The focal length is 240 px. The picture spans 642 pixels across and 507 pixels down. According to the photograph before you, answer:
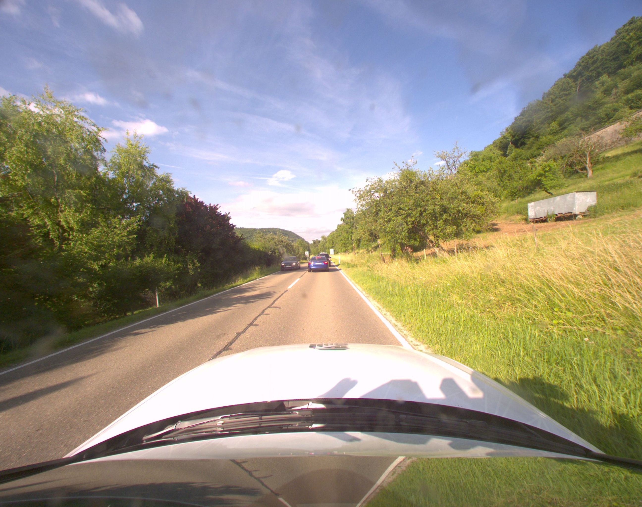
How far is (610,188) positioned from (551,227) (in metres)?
10.6

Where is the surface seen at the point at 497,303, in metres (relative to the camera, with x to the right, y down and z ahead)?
(3.72, 1.11, 5.20)

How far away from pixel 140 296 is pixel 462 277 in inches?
532

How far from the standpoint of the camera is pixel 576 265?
4.42 meters

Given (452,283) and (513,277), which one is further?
(452,283)

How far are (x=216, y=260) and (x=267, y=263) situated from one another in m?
20.7

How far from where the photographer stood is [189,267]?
1507cm

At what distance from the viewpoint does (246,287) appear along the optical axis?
1196cm

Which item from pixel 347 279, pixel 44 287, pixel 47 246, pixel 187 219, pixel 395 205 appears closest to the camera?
pixel 47 246

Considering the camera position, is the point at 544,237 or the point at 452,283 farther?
the point at 544,237

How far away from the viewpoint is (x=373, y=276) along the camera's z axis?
12956mm

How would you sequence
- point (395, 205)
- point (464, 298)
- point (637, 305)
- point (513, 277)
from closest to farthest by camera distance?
1. point (637, 305)
2. point (513, 277)
3. point (464, 298)
4. point (395, 205)

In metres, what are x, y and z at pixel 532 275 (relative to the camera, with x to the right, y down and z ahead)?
(4.26, 0.47, 4.94)

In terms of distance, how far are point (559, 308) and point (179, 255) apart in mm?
19740

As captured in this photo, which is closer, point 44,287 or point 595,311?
point 595,311

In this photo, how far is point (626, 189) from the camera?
23.0 metres

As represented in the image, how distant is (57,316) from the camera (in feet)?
22.9

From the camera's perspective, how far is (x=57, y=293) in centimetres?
843

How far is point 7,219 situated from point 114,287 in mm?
4202

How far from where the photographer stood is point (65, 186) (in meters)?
11.3

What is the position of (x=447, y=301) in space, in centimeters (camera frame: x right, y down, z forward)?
(284, 113, 559)

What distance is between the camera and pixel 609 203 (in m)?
21.4

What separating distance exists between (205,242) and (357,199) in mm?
12107
